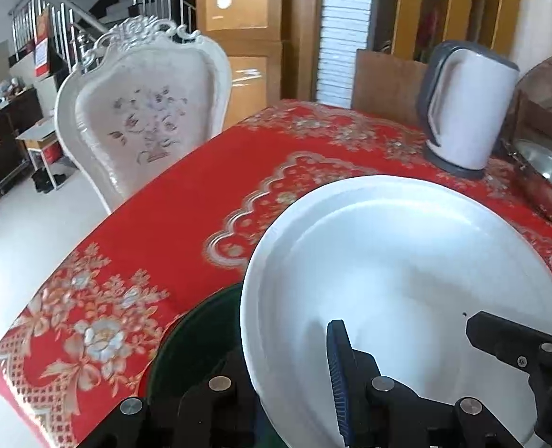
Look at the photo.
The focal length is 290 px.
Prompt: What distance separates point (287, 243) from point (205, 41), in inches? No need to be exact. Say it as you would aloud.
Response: Thirty inches.

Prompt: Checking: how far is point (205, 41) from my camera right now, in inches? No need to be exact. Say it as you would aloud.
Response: Twenty-six inches.

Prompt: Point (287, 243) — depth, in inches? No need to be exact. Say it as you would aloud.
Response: Four inches.

